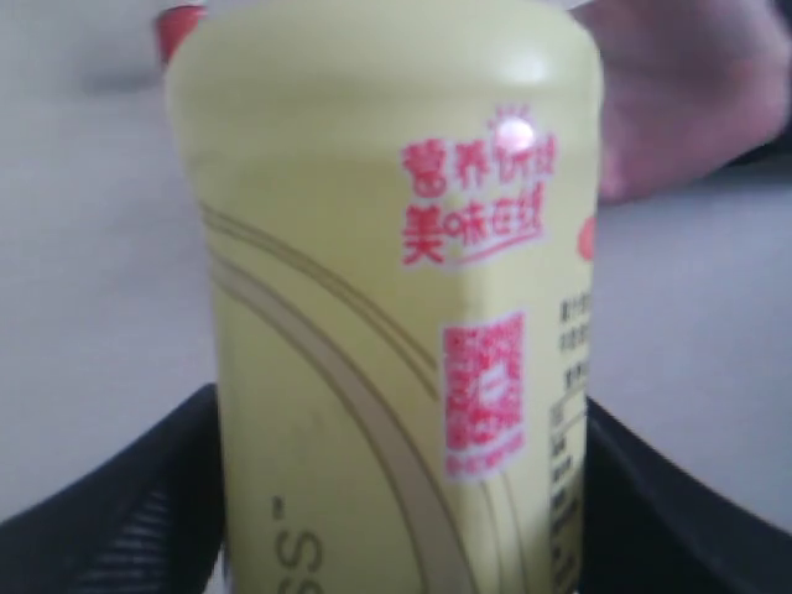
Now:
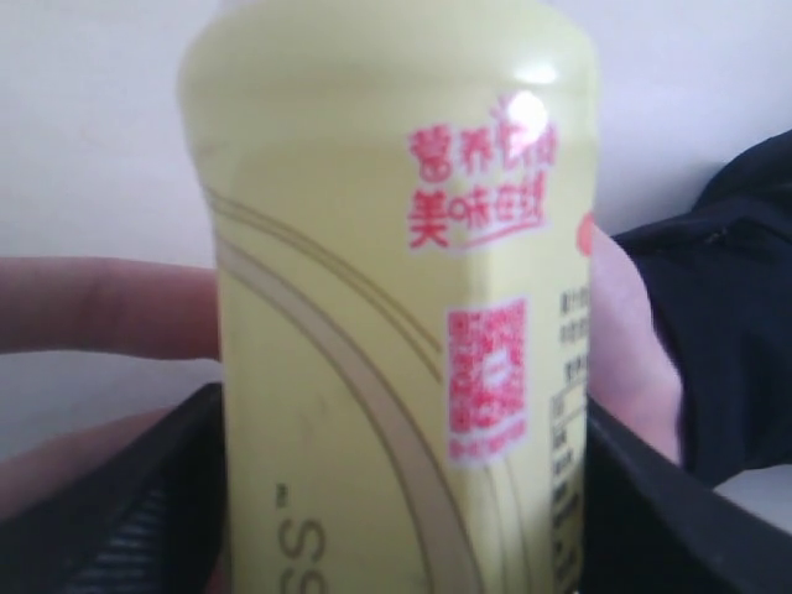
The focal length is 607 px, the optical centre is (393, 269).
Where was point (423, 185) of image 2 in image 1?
moved
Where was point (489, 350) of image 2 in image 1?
moved
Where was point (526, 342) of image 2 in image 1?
moved
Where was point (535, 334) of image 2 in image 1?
moved
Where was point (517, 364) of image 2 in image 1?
moved
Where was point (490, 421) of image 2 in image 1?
moved
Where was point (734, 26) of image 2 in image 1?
out of view
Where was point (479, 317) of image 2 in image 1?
moved
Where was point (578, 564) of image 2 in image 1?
on the gripper
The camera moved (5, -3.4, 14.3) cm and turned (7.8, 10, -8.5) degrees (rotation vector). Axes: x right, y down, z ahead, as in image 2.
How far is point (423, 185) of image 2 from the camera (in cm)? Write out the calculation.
Same point in image 1: it moved, so can't triangulate
Depth ~ 7.1 cm
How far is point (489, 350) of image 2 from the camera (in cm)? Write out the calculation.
Same point in image 1: it moved, so can't triangulate
Depth ~ 7.5 cm
